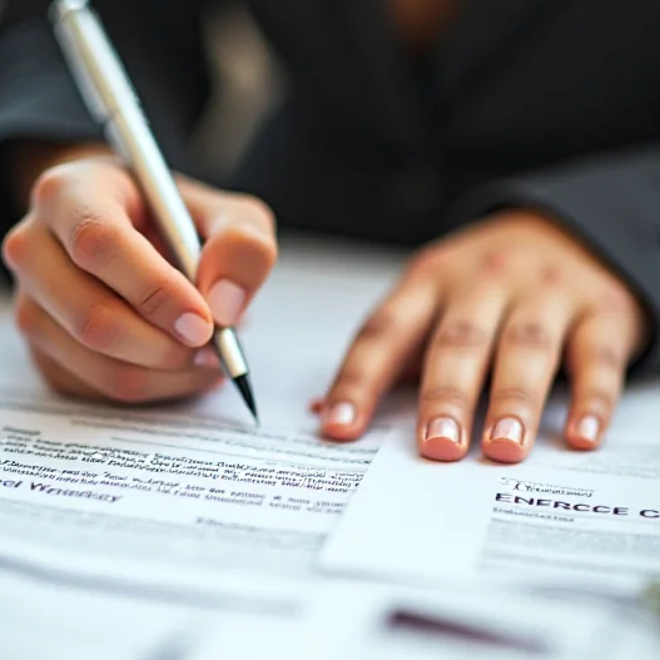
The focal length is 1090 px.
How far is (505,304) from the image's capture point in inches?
19.7

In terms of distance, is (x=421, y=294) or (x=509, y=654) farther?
(x=421, y=294)

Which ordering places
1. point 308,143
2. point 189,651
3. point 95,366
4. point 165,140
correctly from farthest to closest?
point 308,143, point 165,140, point 95,366, point 189,651

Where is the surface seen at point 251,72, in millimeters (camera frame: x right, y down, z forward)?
(-134, -437, 1871)

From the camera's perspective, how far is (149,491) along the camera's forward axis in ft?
1.25

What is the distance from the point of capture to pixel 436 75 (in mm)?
742

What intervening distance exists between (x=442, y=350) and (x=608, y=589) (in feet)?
0.55

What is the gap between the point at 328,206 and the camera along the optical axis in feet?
2.70

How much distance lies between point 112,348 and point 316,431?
0.30ft

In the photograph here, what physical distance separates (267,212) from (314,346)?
0.27 ft

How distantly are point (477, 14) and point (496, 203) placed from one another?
7.0 inches

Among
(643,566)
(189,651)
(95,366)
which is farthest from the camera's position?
(95,366)

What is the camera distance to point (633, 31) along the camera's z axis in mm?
710

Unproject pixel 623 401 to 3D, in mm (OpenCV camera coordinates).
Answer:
(133, 33, 495)

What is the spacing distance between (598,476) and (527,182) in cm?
22

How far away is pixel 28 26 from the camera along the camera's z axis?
761 millimetres

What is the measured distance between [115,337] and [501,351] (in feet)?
0.53

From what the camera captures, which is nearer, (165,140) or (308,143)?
(165,140)

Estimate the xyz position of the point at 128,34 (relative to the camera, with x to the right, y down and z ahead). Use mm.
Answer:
(-141, -207, 772)

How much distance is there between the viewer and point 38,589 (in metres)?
0.31

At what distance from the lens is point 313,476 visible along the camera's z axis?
0.40 meters

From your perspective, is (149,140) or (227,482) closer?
(227,482)

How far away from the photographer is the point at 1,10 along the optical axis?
799 millimetres
